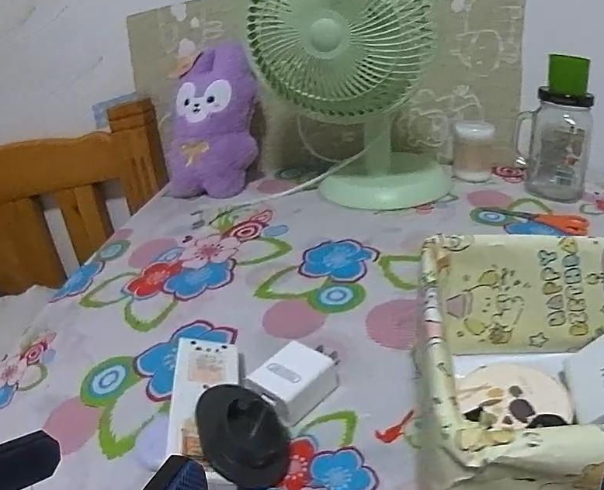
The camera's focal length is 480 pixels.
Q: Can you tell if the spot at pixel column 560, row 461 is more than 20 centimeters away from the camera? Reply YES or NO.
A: NO.
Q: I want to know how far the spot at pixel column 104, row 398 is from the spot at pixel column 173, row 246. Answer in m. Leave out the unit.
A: 0.240
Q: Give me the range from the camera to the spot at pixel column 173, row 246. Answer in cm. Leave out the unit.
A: 54.8
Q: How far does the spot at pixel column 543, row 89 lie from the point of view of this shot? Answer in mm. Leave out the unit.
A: 507
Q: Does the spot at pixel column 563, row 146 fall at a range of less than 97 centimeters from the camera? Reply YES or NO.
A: YES.
